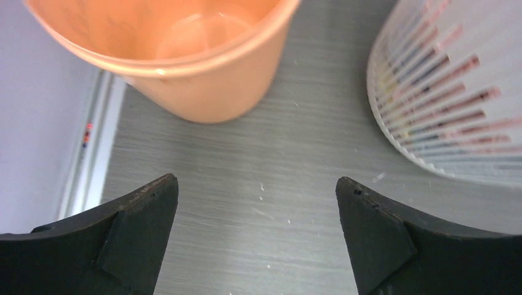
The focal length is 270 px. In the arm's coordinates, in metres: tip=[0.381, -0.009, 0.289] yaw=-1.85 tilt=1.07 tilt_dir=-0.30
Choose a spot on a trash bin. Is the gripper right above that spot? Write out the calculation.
Trash bin: at (218, 49)
Where the gripper would land: (254, 195)
Offset right in the image ≈ -0.028 m
Offset up in the image ≈ 0.098 m
Image right, in the arm's axes = (cos(yaw), sin(yaw)) = (cos(-1.85), sin(-1.85)) = (-0.276, -0.961)
Image up, in the arm's axes = (-sin(yaw), cos(yaw)) = (0.961, -0.276)
Move = offset right * image right + offset up * image up = -0.028 * (-0.276, -0.961) + 0.098 * (0.961, -0.276) = (0.102, 0.000) m
New position = tip + move = (0.381, -0.009) + (0.102, 0.000) = (0.483, -0.009) m
Distance to move = sqrt(0.102^2 + 0.000^2) = 0.102 m
Lined up (within 0.02 m)? 0.102 >= 0.02, so no
